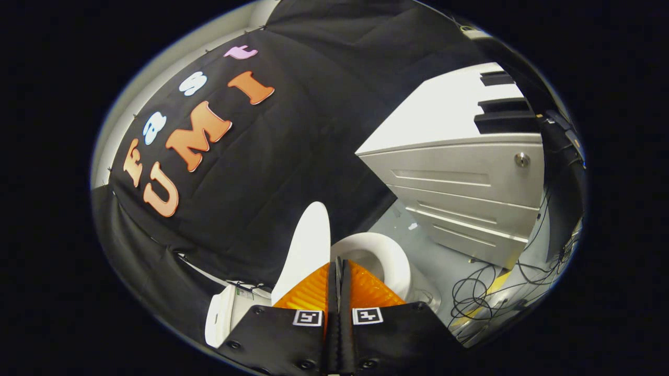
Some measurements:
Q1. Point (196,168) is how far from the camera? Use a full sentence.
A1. From where the picture was taken, point (196,168) is about 73.6 centimetres away.

